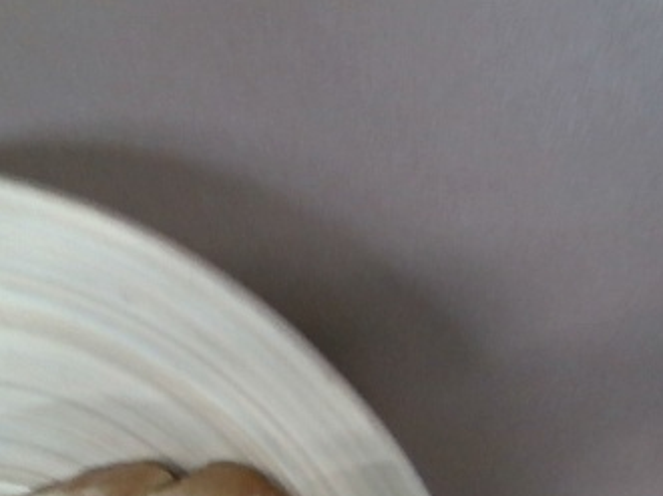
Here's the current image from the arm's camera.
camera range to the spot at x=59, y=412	0.218 metres
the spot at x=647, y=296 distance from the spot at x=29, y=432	0.177 metres
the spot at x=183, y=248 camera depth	0.230 metres
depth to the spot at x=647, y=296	0.207 metres
